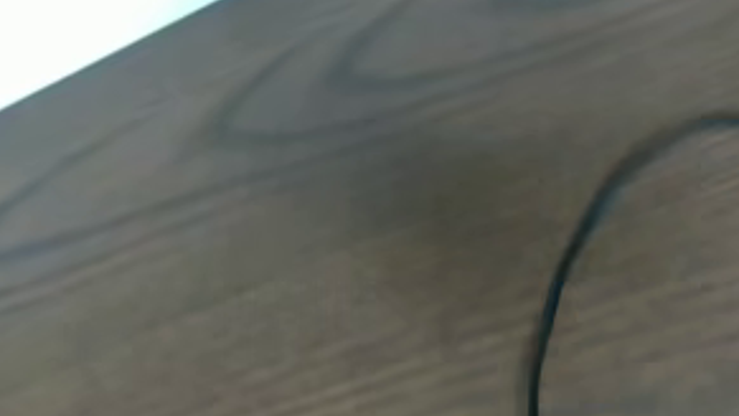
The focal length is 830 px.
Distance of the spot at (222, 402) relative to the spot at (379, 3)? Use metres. 0.260 m
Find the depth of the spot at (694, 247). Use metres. 0.401 m
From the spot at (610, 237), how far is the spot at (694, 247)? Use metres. 0.040 m
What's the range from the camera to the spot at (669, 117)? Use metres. 0.433 m
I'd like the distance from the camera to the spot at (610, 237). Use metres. 0.417 m
